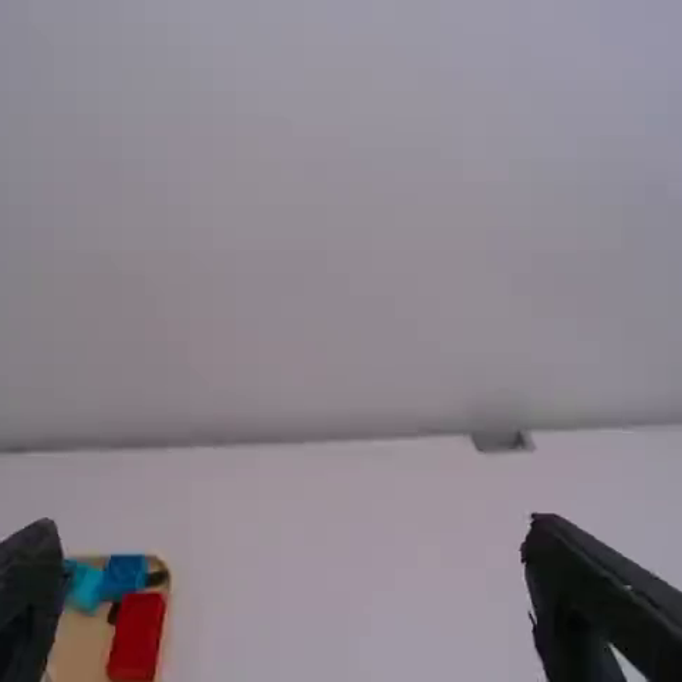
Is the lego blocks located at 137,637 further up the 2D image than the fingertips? No.
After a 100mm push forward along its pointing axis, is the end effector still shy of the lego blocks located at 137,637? Yes.
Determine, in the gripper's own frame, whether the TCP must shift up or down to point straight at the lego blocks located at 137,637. Down.
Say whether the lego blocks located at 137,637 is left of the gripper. Yes.
